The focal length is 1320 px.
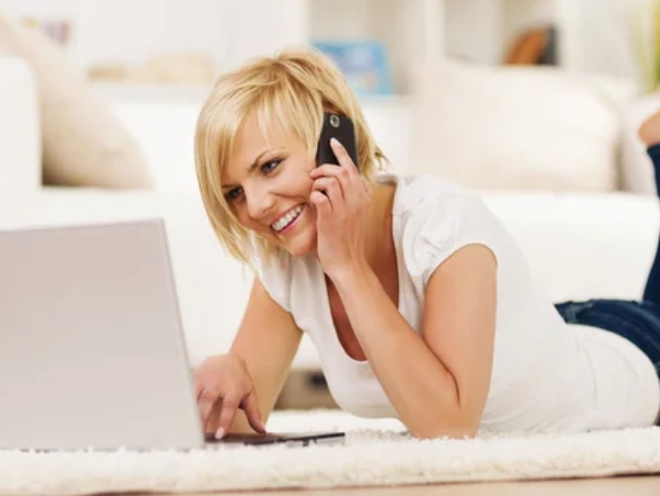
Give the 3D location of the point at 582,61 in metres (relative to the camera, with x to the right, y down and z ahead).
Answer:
(0.94, -0.69, 4.91)

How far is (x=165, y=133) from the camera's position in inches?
124

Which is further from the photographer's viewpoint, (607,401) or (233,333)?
(233,333)

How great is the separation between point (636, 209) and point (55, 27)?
8.14 feet

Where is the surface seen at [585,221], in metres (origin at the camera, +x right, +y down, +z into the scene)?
(0.50, -0.05, 2.61)

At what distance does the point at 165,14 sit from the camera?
466 cm

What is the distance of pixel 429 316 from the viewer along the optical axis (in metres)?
1.44

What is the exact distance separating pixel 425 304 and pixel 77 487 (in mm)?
437

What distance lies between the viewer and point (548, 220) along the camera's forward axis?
2.60 m

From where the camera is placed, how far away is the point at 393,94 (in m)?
4.67

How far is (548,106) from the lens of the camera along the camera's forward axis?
3.30m

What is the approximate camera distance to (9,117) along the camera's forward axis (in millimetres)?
2436

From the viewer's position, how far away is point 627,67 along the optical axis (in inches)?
194

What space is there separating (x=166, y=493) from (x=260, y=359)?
40cm

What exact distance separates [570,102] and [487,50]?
66.6 inches

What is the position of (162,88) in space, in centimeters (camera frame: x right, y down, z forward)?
(-52, -49, 409)

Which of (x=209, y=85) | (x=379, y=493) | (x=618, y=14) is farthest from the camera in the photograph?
(x=618, y=14)

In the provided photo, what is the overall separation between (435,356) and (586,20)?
3807mm

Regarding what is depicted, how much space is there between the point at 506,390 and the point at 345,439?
0.69 feet

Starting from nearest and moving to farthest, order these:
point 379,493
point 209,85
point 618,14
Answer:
point 379,493, point 209,85, point 618,14

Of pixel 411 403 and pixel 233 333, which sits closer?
pixel 411 403

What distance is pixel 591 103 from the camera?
333 cm
